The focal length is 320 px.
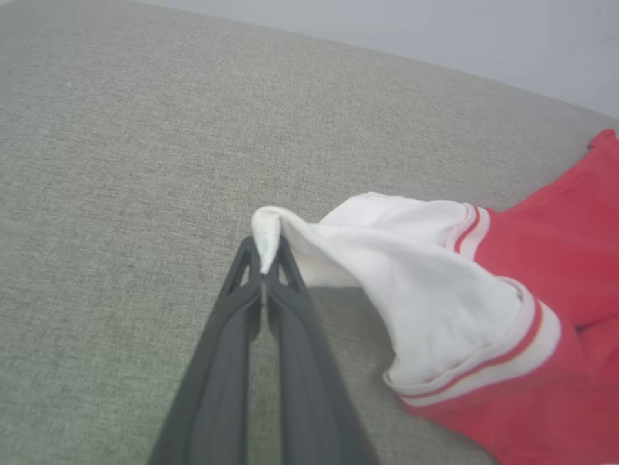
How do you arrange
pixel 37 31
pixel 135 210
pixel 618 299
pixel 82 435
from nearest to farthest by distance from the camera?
pixel 82 435, pixel 135 210, pixel 618 299, pixel 37 31

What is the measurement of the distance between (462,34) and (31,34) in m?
0.64

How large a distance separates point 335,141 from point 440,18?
49.4 cm

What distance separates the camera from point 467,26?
558mm

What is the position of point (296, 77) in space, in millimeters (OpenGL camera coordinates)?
(-11, 138, -276)

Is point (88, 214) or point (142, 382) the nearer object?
point (142, 382)

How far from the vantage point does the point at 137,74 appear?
22.4cm

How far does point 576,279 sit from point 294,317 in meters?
0.21

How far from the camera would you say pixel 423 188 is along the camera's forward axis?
0.703ft

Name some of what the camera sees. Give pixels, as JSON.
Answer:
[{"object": "white short sleeve", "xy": [412, 285]}]

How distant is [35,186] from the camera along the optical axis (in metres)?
0.14

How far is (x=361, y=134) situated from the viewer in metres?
0.24

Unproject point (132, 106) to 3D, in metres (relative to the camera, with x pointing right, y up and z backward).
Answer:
(-0.120, 0.085, -0.198)

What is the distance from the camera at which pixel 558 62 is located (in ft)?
1.99

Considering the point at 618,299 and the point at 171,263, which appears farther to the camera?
the point at 618,299

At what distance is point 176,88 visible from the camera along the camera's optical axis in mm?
223

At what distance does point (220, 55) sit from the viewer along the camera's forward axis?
10.83 inches

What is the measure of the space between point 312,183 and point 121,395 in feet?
0.47
